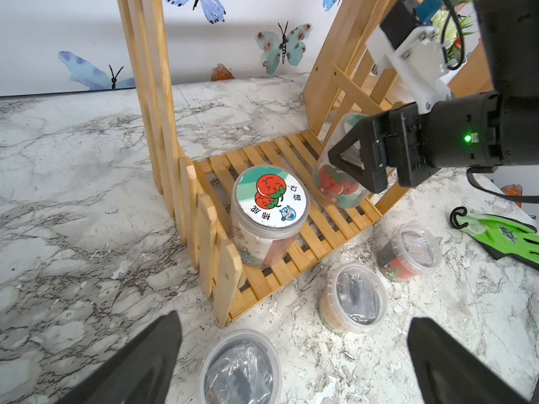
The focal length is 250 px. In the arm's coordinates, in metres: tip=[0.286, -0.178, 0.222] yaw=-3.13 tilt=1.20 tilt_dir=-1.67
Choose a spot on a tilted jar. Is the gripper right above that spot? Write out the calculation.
Tilted jar: pixel (338, 190)
Spot straight below the gripper: (244, 376)
Error right in the image ≈ 0.091 m
Error up in the image ≈ 0.177 m
Image right, in the arm's axes = (cos(yaw), sin(yaw)) = (cos(-3.13), sin(-3.13)) = (-1.000, -0.012)
Image up, in the arm's axes = (-sin(yaw), cos(yaw)) = (0.012, -1.000)
Move = error right × image right + error up × image up = 0.091 × (-1.000, -0.012) + 0.177 × (0.012, -1.000) = (-0.089, -0.178) m
Target = tip + move = (0.286, -0.178) + (-0.089, -0.178) = (0.197, -0.356) m
Length of the move = √((-0.089)² + (-0.178)²) = 0.199 m
Lined up (within 0.02 m)? 0.199 ≥ 0.02, so no
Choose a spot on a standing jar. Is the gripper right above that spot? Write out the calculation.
Standing jar: pixel (269, 197)
Spot straight below the gripper: (244, 376)
Error right in the image ≈ 0.003 m
Error up in the image ≈ 0.137 m
Image right, in the arm's axes = (cos(yaw), sin(yaw)) = (cos(-3.13), sin(-3.13)) = (-1.000, -0.012)
Image up, in the arm's axes = (-sin(yaw), cos(yaw)) = (0.012, -1.000)
Move = error right × image right + error up × image up = 0.003 × (-1.000, -0.012) + 0.137 × (0.012, -1.000) = (-0.001, -0.137) m
Target = tip + move = (0.286, -0.178) + (-0.001, -0.137) = (0.285, -0.315) m
Length of the move = √((-0.001)² + (-0.137)²) = 0.137 m
Lined up (within 0.02 m)? 0.137 ≥ 0.02, so no
